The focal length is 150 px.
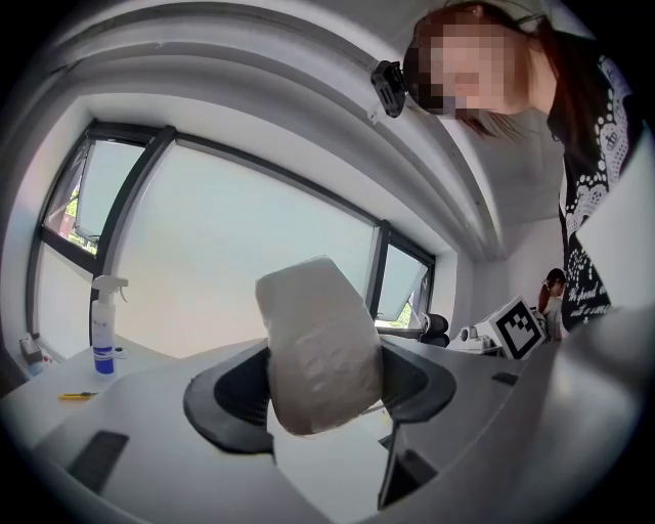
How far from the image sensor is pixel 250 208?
80.9cm

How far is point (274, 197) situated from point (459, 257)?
5.805 ft

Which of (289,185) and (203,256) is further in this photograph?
(289,185)

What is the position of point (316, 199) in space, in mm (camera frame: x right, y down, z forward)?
(-57, -435, 1005)

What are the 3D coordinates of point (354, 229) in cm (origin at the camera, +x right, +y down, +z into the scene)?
(22.1, -24.8, 113.1)

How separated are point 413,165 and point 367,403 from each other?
1.14 metres

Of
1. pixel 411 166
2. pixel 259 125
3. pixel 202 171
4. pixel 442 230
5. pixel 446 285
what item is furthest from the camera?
pixel 446 285

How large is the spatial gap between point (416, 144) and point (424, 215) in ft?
1.71

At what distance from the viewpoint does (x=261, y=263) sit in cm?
82.1

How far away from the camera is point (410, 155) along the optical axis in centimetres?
72.6

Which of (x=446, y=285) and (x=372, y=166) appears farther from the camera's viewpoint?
(x=446, y=285)

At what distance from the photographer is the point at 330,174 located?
0.80 metres

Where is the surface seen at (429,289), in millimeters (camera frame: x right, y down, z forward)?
(1076, 272, 1410)

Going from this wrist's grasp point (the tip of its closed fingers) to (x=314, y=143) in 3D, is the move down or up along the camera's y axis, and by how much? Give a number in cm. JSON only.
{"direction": "up", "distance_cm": 61.0}

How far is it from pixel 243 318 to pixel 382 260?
38.34 inches

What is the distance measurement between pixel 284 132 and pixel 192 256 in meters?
0.75

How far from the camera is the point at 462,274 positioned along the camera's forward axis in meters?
1.34

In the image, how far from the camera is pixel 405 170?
0.86m

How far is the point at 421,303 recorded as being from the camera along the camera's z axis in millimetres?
1441

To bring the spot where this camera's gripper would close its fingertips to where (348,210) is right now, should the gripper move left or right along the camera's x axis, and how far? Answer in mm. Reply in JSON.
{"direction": "right", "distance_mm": 157}

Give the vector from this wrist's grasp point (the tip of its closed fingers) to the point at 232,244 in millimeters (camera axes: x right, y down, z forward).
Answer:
(-503, -154, 646)

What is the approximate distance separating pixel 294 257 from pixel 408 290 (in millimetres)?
1287

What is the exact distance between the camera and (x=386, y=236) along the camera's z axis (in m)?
1.13

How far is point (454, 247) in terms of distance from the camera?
125.7 cm

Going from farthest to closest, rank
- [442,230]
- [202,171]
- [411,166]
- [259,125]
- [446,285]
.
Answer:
[446,285] > [442,230] > [411,166] > [202,171] > [259,125]

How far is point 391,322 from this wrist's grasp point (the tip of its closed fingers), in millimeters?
1636

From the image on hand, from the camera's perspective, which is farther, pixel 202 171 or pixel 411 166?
pixel 411 166
